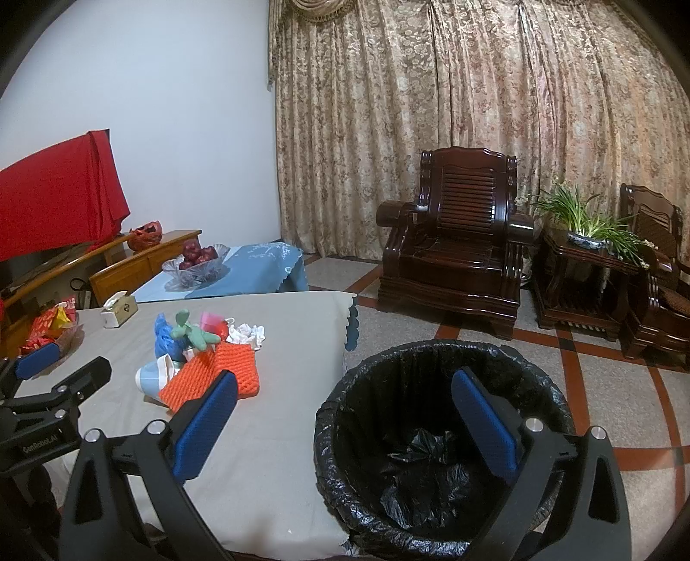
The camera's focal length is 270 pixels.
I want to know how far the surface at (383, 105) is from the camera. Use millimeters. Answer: 1774
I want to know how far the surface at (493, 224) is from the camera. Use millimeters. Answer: 1513
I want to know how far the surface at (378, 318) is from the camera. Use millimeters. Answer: 1498
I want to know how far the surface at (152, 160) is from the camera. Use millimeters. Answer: 1354
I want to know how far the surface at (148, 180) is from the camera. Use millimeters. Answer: 1378
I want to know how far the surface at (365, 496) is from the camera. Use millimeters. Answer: 239
